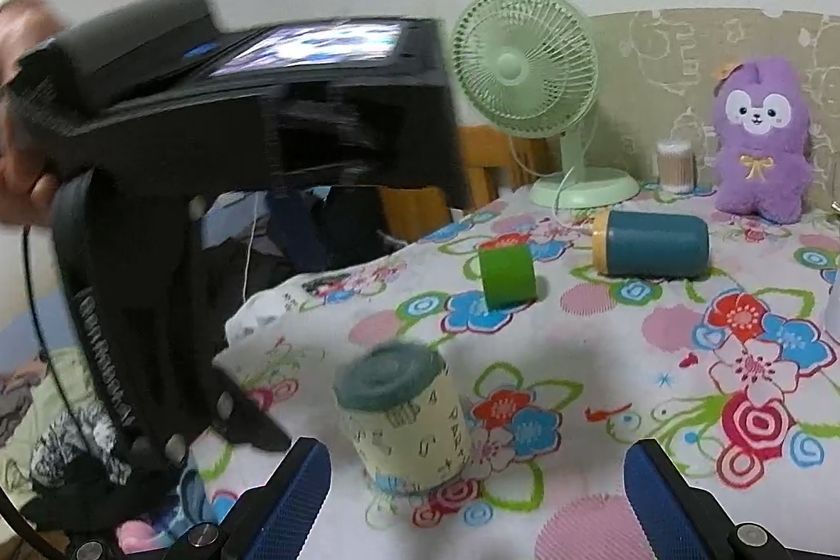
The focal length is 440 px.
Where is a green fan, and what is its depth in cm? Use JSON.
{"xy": [525, 56], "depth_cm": 45.2}
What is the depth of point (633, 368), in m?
0.282
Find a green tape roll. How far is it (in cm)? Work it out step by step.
Pixel: (506, 267)
Edge pixels: (503, 247), (513, 306)
Apparent size = sqrt((513 - 503)^2 + (306 - 247)^2) = 60 px
Actual size: about 5.1 cm
Distance from the camera = focal length * actual size / apparent size = 440 * 5.1 / 60 = 37.4 cm
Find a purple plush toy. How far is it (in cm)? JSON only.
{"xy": [759, 141], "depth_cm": 40.8}
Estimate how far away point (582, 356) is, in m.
0.306
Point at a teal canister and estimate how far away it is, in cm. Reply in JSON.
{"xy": [649, 245], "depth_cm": 35.9}
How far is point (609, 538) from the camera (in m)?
0.183
